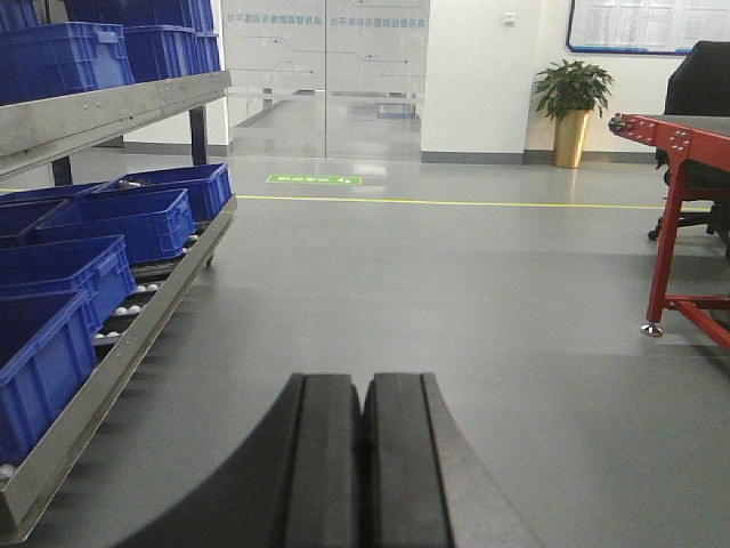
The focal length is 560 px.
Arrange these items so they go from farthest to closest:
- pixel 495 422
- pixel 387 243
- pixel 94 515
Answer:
pixel 387 243 > pixel 495 422 > pixel 94 515

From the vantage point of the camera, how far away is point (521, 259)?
288.0cm

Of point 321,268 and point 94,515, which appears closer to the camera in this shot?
point 94,515

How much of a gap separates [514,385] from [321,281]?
3.440 ft

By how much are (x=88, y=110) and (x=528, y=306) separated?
1846 mm

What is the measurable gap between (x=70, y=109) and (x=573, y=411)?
1.542 metres

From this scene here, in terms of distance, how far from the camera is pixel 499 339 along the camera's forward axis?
208.4cm

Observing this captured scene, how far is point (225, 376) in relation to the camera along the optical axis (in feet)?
5.985

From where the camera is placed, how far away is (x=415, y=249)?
2.984 metres

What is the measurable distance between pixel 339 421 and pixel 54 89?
51.71 inches

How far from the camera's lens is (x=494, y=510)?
81 mm

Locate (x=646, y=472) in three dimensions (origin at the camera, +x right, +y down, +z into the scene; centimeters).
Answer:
(75.3, 57.8, 145.1)

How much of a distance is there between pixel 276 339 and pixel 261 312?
0.780 feet

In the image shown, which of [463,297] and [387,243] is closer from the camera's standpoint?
[463,297]

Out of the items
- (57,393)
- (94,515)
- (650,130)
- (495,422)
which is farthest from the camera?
(650,130)

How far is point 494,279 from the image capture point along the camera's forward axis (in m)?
2.628

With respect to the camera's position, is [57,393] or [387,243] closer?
[57,393]

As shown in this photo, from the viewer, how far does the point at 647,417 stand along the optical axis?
1661mm

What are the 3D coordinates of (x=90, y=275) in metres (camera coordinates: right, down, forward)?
(-0.630, 0.063, 1.329)

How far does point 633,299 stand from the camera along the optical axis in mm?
2435

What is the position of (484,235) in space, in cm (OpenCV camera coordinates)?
(75.0, -7.8, 323.9)

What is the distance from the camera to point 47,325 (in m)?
0.990

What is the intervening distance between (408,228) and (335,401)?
324.5 centimetres
